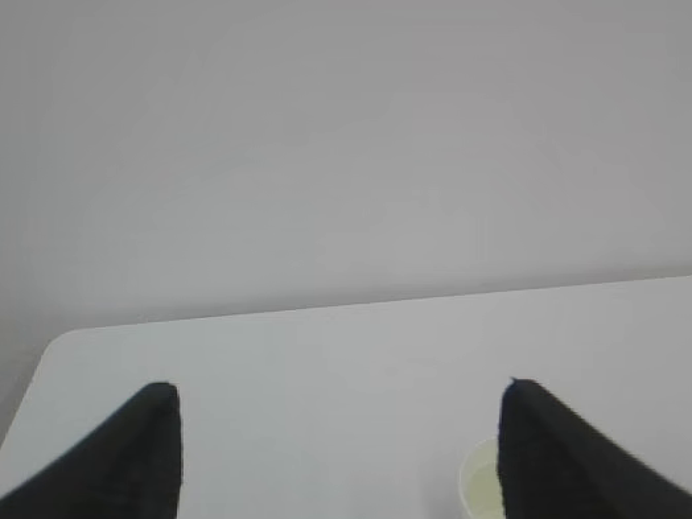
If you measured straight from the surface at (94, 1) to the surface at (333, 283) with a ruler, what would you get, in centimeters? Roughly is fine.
34
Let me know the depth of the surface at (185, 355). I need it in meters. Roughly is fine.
0.63
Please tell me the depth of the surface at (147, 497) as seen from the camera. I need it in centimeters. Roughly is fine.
10
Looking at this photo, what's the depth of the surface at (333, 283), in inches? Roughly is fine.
27
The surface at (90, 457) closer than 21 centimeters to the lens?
yes
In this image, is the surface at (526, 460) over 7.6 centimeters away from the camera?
yes
